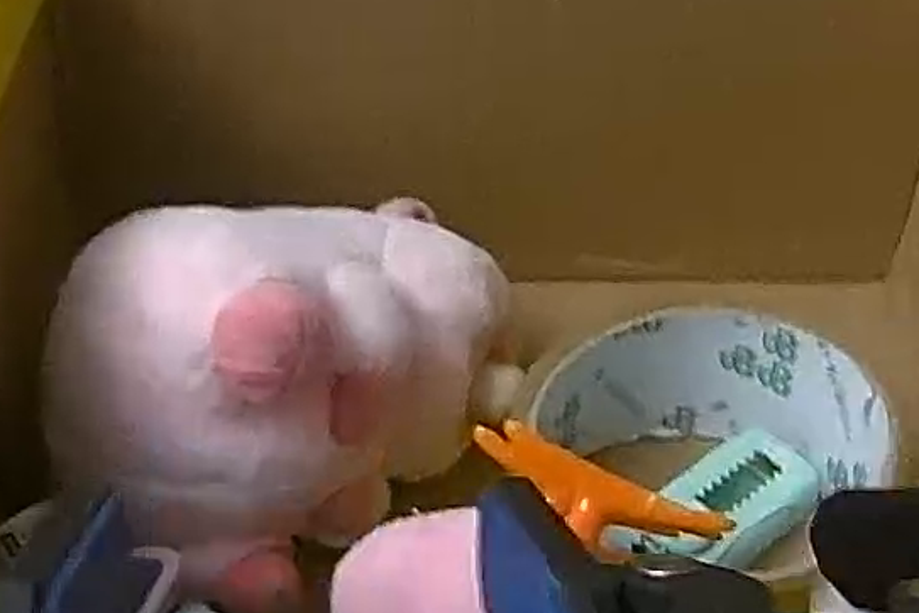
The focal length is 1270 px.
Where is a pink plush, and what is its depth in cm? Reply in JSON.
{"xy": [251, 370], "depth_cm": 22.1}
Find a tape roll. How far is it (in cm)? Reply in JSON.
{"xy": [693, 370], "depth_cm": 28.5}
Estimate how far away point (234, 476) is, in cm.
23.3
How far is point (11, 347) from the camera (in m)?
0.260
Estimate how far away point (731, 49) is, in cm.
29.9
